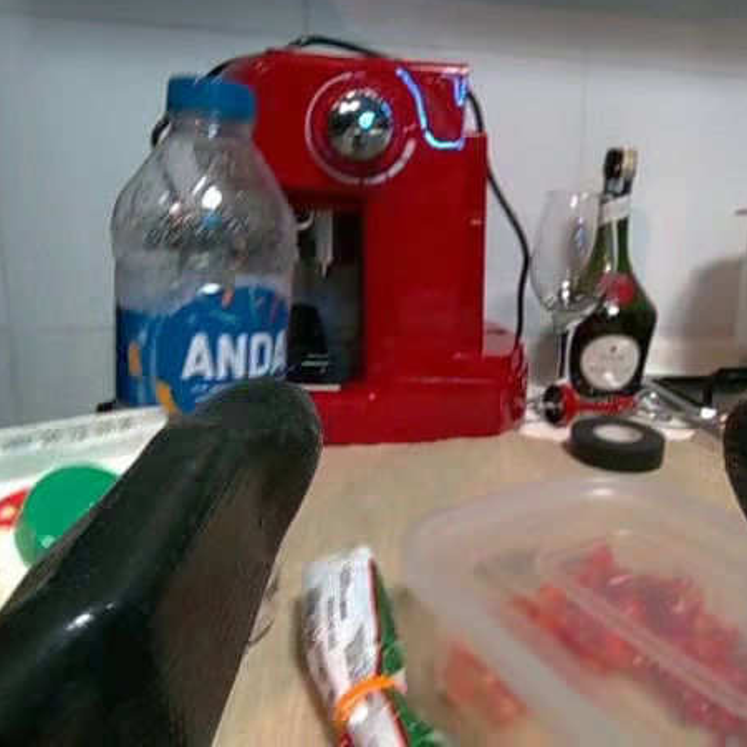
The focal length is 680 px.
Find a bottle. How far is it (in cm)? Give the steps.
Pixel: (204, 221)
Opposite edges: (113, 244), (295, 244)
Size in the image = 295 − 113 = 182 px
Physical size ≈ 6.1 cm
Distance = focal length × physical size / size in the image = 680 × 6.1 / 182 = 22.8 cm
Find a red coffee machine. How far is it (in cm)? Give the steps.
Pixel: (370, 151)
Opposite edges: (343, 56), (428, 439)
Size in the image = √((428 − 343)² + (439 − 56)²) = 392 px
Physical size ≈ 27.9 cm
Distance = focal length × physical size / size in the image = 680 × 27.9 / 392 = 48.4 cm
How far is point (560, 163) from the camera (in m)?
0.707
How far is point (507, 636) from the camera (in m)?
0.195
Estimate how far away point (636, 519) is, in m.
0.291
